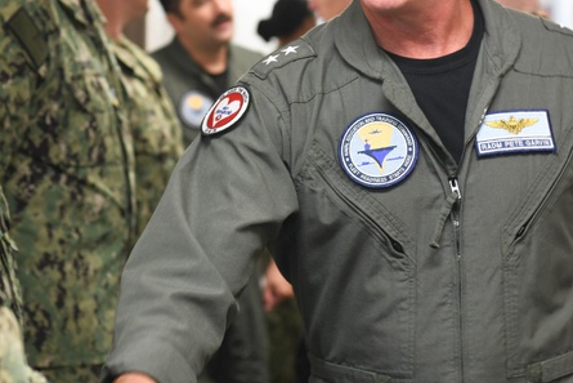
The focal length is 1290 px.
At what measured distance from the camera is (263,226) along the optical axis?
1.84 meters

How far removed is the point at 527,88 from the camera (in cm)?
193

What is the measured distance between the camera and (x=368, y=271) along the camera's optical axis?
1.85 metres

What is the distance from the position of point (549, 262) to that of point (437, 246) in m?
0.17

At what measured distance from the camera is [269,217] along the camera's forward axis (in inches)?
72.1

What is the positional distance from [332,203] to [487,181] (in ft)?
0.73

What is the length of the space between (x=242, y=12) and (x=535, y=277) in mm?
5738

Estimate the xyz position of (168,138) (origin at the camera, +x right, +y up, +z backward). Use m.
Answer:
(-0.33, 0.15, -3.56)

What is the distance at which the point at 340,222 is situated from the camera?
6.08ft

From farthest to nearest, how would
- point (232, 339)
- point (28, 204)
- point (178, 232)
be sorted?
point (232, 339) → point (28, 204) → point (178, 232)

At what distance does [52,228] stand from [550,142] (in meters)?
1.37

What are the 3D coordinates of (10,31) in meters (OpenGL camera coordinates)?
(-0.62, 0.36, -2.90)

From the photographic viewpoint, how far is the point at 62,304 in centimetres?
290

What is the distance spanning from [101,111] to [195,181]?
120 centimetres

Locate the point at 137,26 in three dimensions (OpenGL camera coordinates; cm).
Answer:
(-62, 69, -534)

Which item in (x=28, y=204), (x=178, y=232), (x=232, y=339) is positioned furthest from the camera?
(x=232, y=339)

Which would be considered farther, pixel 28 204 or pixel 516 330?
pixel 28 204

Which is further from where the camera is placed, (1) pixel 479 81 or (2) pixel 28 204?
(2) pixel 28 204

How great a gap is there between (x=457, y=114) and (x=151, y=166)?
5.62 feet

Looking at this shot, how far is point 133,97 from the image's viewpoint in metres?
3.44

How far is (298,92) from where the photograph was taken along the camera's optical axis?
191 cm

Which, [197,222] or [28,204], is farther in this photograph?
[28,204]

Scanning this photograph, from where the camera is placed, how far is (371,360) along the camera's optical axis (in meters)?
1.86
